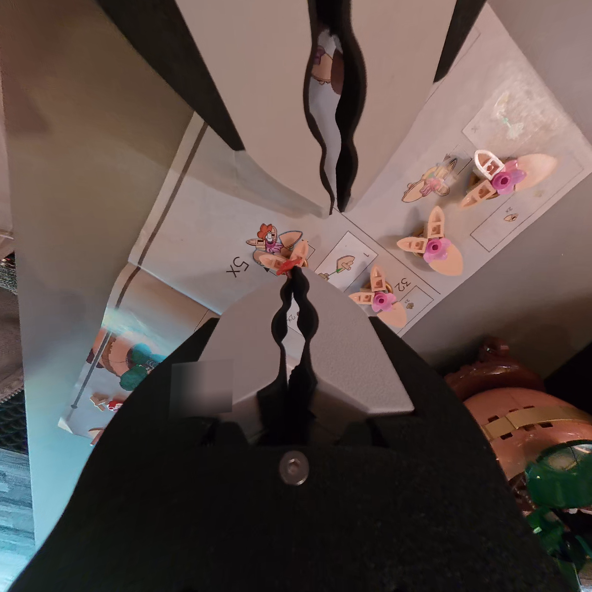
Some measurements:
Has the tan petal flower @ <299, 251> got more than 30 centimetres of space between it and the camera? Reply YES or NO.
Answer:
NO
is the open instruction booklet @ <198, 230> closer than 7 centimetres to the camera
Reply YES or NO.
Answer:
NO
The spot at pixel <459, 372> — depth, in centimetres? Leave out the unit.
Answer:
17
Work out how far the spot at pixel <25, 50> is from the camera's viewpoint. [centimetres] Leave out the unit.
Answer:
11
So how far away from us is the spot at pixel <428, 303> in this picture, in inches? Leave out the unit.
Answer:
7
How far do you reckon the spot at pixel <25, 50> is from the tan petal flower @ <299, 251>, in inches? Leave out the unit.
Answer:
6
